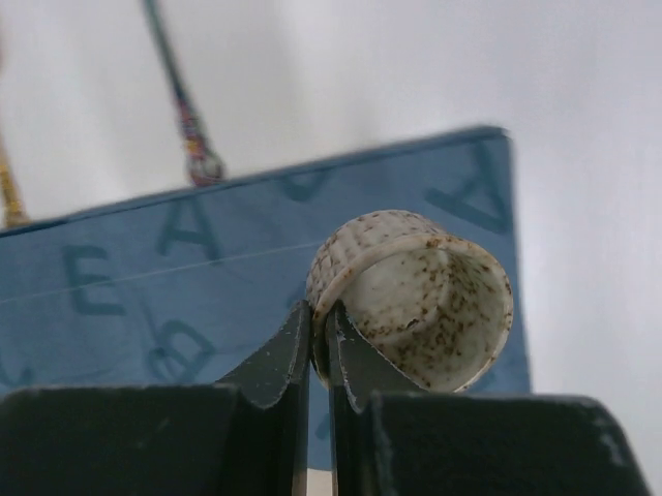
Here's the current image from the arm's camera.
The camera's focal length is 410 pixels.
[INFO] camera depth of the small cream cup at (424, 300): 7 in
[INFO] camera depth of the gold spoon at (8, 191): 12 in
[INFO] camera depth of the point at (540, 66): 9 in
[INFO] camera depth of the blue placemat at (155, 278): 12 in
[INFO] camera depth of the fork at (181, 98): 10 in
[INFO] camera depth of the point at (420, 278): 7 in
